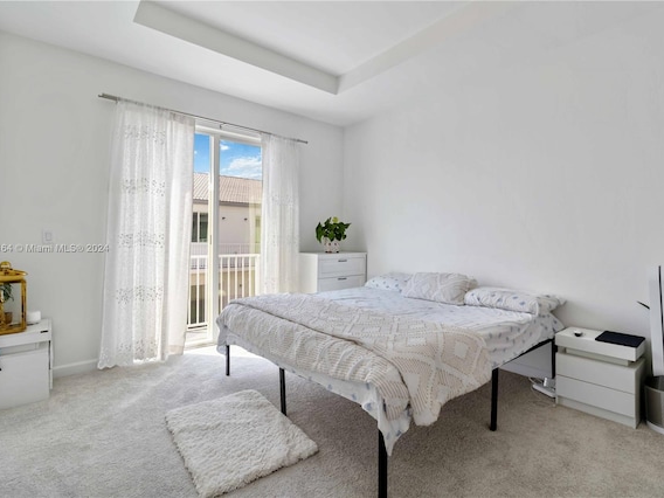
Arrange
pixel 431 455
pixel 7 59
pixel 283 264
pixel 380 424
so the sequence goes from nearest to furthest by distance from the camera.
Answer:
1. pixel 380 424
2. pixel 431 455
3. pixel 7 59
4. pixel 283 264

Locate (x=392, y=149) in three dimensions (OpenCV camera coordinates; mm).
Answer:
(732, -1215, 4302)

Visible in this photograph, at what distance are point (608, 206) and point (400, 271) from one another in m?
2.08

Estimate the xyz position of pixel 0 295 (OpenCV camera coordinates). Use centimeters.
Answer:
(-233, 32, 249)

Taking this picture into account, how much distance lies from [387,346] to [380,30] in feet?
8.41

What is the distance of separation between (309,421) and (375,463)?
55cm

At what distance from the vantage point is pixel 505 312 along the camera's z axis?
269 centimetres

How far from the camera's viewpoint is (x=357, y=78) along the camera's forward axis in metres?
3.52

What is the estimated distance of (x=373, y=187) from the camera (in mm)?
4557

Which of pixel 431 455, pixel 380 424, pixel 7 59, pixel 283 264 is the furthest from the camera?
pixel 283 264

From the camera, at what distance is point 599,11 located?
2.44m

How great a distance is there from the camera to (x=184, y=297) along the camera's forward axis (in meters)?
3.49

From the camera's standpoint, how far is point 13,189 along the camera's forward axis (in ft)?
9.09

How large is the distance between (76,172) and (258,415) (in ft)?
8.33

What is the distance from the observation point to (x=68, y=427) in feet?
7.10

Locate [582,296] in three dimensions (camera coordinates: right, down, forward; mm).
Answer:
(2000, 378, 2816)

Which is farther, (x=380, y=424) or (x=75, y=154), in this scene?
(x=75, y=154)

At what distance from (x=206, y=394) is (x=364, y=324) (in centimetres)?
140

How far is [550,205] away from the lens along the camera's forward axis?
9.82 feet

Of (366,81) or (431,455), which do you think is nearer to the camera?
(431,455)

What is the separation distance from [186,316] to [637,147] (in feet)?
13.2

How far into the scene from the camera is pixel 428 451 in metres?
1.93

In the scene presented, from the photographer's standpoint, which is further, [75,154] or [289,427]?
[75,154]
